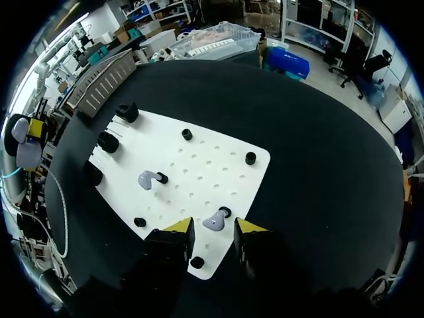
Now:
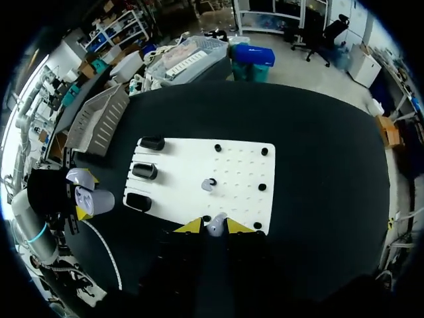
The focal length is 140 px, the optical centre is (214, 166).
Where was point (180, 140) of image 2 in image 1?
[155, 116]
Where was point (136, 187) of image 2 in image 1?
[97, 156]
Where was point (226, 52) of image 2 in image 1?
[256, 46]
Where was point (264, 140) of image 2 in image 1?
[257, 143]
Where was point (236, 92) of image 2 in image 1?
[245, 77]
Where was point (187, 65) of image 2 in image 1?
[212, 49]
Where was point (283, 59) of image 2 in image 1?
[318, 78]
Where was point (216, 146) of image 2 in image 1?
[185, 131]
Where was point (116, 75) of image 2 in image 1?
[146, 47]
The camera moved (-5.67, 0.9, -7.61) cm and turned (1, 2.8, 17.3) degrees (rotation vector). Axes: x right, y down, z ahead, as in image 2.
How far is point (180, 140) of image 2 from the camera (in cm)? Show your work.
Same point in image 1: (155, 116)
Lens distortion: too large to triangulate
Estimated depth ≈ 27.0 cm
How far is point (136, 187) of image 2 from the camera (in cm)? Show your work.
Same point in image 1: (97, 156)
Lens distortion: too large to triangulate
Estimated depth ≈ 26.2 cm
